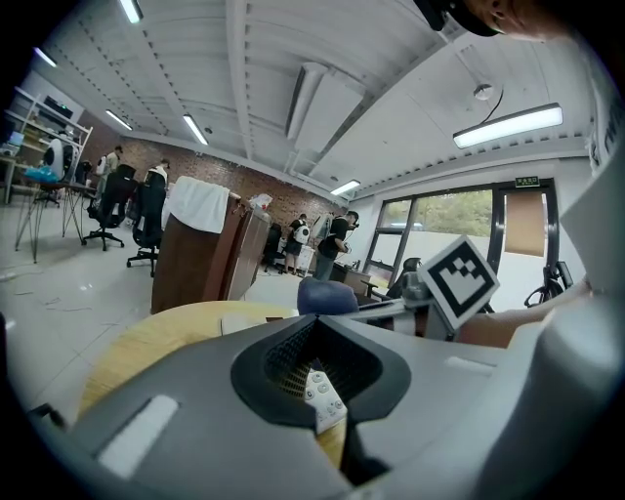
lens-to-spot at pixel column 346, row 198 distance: 4.5 meters
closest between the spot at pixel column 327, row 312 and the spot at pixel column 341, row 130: The spot at pixel column 327, row 312
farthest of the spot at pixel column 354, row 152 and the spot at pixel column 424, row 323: The spot at pixel column 354, row 152
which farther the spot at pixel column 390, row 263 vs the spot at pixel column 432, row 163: The spot at pixel column 390, row 263
